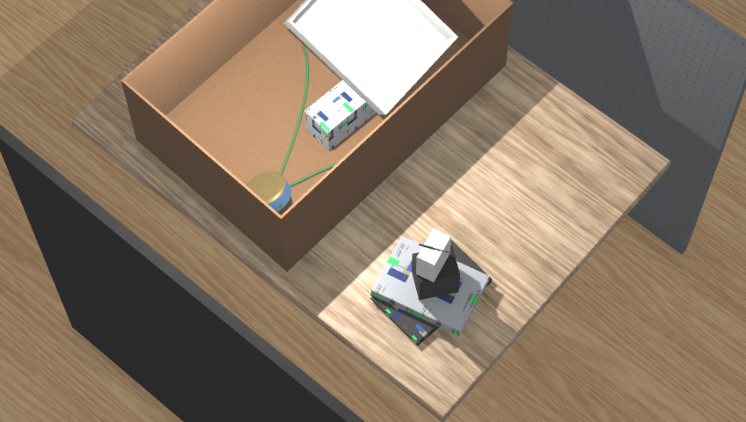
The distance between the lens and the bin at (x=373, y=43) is 3.28 meters.
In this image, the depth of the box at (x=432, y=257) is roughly 3.02 meters.
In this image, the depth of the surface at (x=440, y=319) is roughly 3.13 meters.
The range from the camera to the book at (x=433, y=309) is 3.14 meters.
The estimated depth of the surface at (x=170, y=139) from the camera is 3.17 meters.
